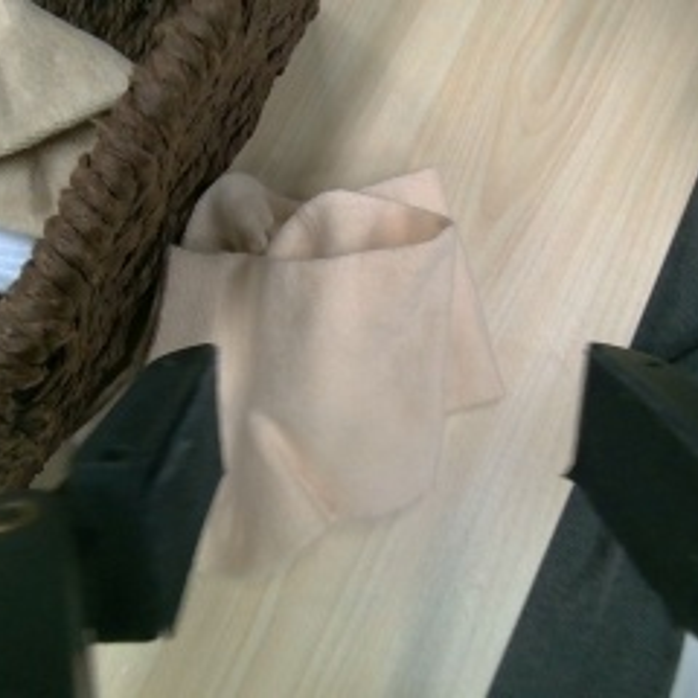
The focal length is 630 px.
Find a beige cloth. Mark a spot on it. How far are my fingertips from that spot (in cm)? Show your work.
Where the fingertips would meet: at (391, 391), depth ≈ 11.4 cm
Beige cloth: at (321, 286), depth ≈ 19.7 cm
Forward = object depth − fingertip depth = 19.7 − 11.4 = 8.3 cm
Right of the fingertips ≈ -1.5 cm
Down from the fingertips ≈ -2.7 cm
Straight-line distance = √(forward² + right² + down²) = √(8.3² + (-1.5)² + (-2.7)²) = 8.9 cm
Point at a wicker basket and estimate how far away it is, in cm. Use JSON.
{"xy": [18, 356], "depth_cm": 8.3}
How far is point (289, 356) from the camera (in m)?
0.202
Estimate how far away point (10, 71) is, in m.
0.157
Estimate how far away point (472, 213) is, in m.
0.222
